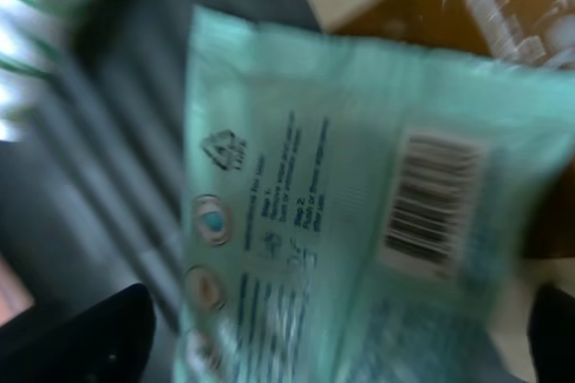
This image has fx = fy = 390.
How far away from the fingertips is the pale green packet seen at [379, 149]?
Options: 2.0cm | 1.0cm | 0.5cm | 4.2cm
4.2cm
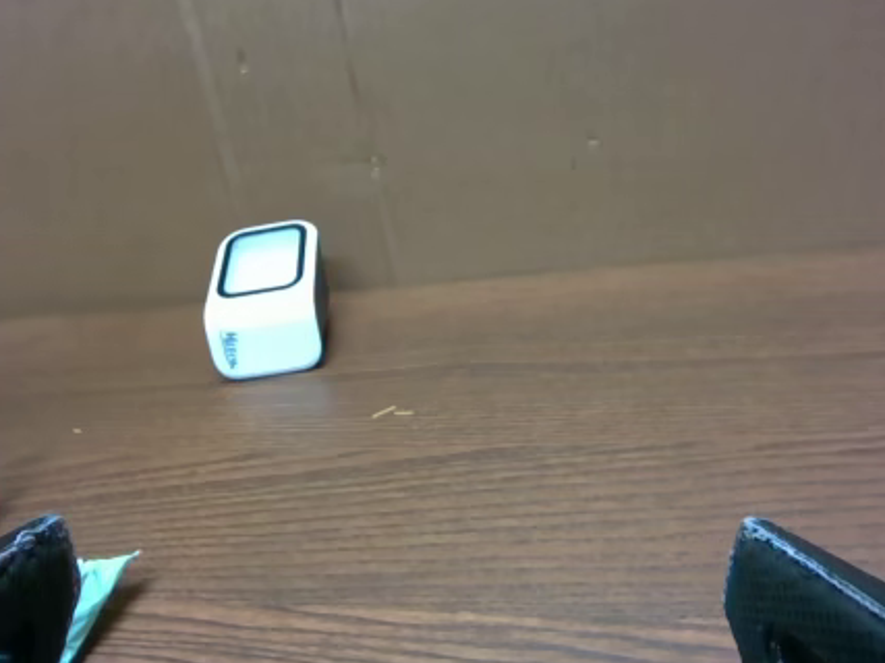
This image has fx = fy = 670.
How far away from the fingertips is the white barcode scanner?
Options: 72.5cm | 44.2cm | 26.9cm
44.2cm
